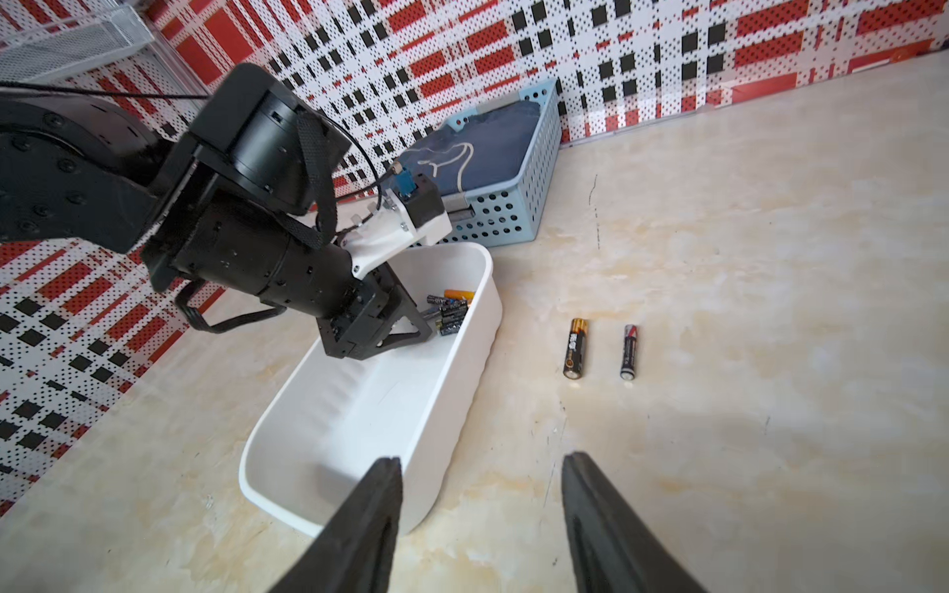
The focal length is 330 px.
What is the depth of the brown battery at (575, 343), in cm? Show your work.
True span ≈ 5.1 cm
Edge pixels: (572, 379), (578, 318)
Span in the image = sqrt((578 - 572)^2 + (379 - 318)^2) = 61 px
Depth = focal length * true span / span in the image = 330 * 5.1 / 61 = 27.6 cm
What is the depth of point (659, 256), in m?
0.316
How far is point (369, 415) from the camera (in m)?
0.321
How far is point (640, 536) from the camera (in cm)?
6.4
